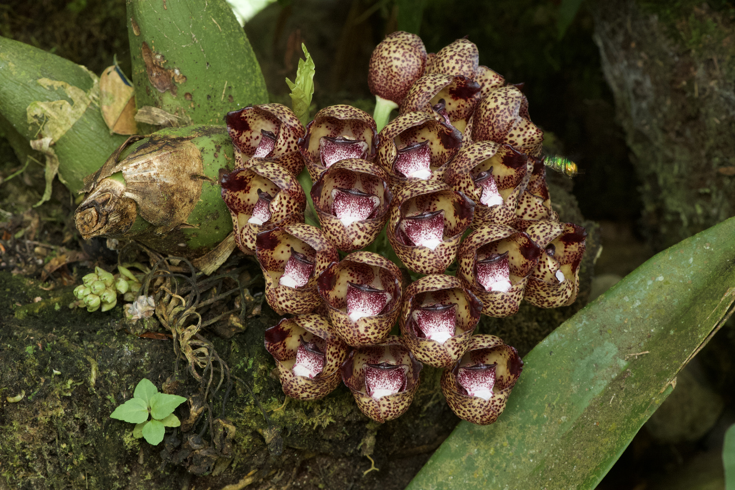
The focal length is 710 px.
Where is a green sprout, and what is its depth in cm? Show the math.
Location: (150, 408)
Edges: (110, 414), (178, 417)
Size in pixels = sqrt((178 - 110)^2 + (417 - 414)^2) = 68 px
True size: about 2.3 cm
Distance = focal length * true size / size in pixels = 710 * 2.3 / 68 = 24.0 cm
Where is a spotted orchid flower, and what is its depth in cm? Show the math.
Location: (361, 296)
Edges: (358, 252), (366, 345)
Size in pixels = sqrt((366 - 358)^2 + (345 - 252)^2) = 93 px
True size: about 3.0 cm
Distance = focal length * true size / size in pixels = 710 * 3.0 / 93 = 22.9 cm
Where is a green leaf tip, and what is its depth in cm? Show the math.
Location: (303, 86)
Edges: (301, 123), (306, 46)
Size in pixels = sqrt((306 - 301)^2 + (123 - 46)^2) = 77 px
True size: about 2.8 cm
Distance = focal length * true size / size in pixels = 710 * 2.8 / 77 = 25.8 cm
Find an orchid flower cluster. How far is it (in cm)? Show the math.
Location: (425, 229)
Edges: (393, 417), (408, 35)
Size in pixels = sqrt((408 - 393)^2 + (417 - 35)^2) = 382 px
True size: about 13.1 cm
Distance = focal length * true size / size in pixels = 710 * 13.1 / 382 = 24.3 cm
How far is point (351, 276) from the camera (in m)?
0.24
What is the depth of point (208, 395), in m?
0.25
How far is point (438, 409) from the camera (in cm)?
28.1
